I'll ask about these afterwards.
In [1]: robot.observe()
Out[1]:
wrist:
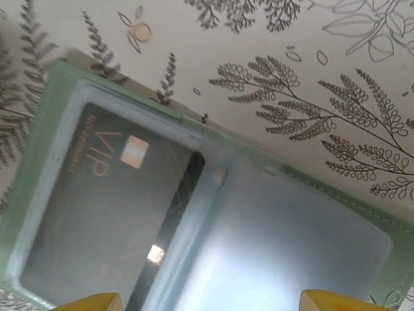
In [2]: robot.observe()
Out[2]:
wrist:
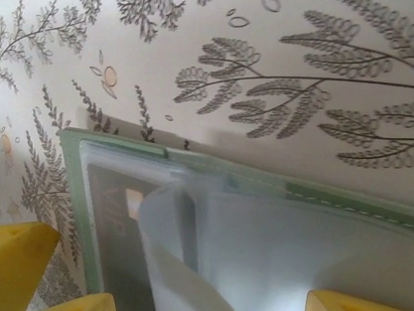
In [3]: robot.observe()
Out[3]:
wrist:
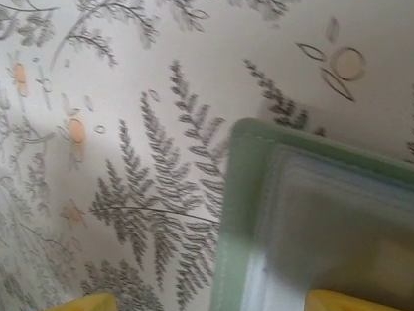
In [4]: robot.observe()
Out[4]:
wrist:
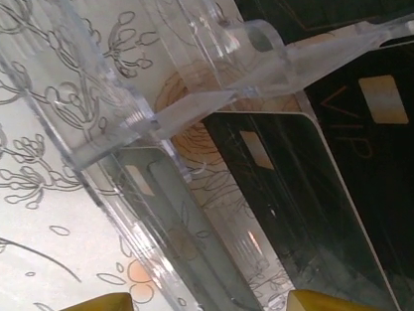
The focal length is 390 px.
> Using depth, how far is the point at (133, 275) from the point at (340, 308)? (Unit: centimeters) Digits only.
9.2
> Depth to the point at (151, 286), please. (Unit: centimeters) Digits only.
15.3
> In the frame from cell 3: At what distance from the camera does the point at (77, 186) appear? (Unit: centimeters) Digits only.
18.4
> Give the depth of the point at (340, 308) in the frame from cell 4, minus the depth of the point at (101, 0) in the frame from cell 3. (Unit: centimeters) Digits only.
-6.5
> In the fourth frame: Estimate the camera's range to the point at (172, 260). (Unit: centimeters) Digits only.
15.3
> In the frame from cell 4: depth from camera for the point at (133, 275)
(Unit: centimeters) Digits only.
15.0
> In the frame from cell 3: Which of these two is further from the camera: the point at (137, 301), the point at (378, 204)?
point at (137, 301)
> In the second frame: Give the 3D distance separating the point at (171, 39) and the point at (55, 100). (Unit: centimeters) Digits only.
8.4
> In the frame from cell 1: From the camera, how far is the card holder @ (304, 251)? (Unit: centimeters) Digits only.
14.0
